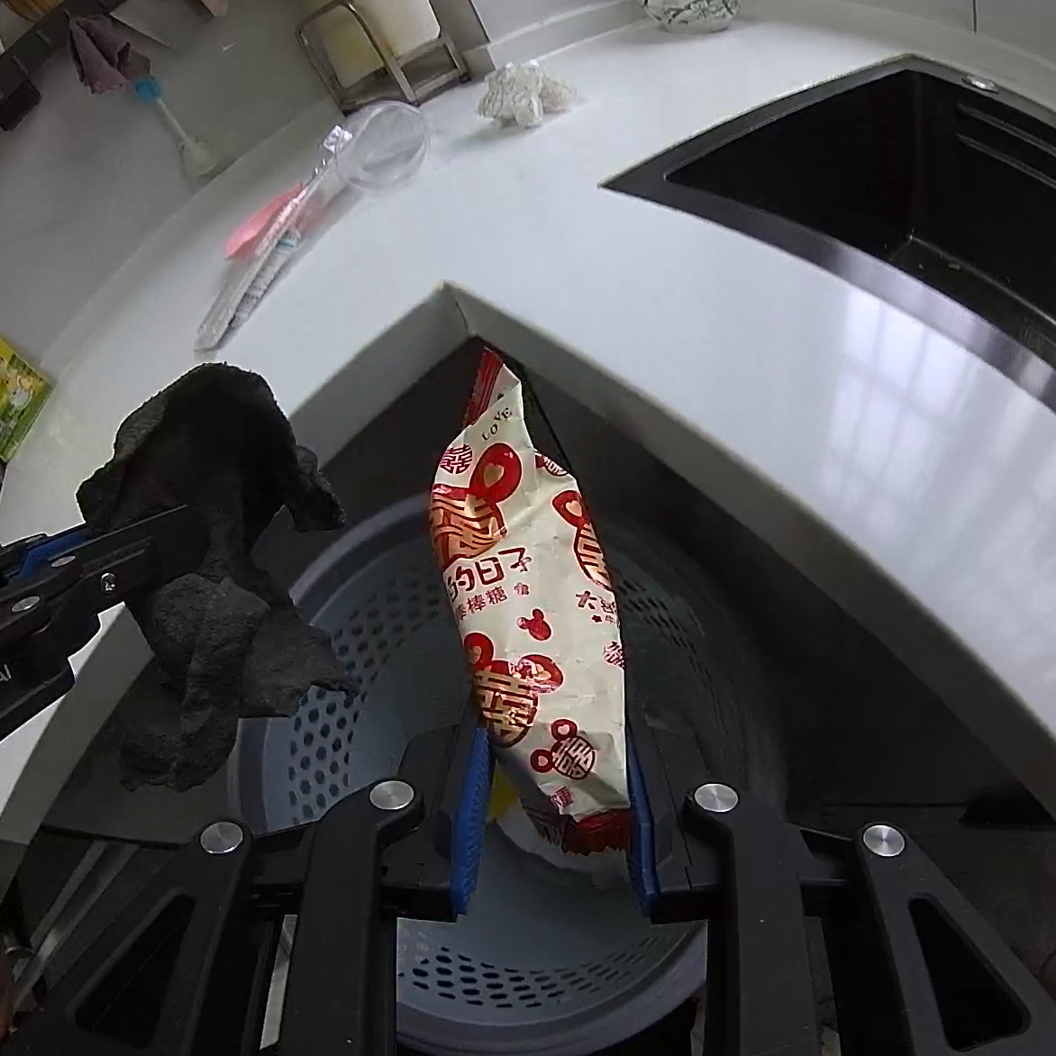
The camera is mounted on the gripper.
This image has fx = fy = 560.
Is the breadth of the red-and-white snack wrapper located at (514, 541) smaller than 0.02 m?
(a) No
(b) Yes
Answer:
a
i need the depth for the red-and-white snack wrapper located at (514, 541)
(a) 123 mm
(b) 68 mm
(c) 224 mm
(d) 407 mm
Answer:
a
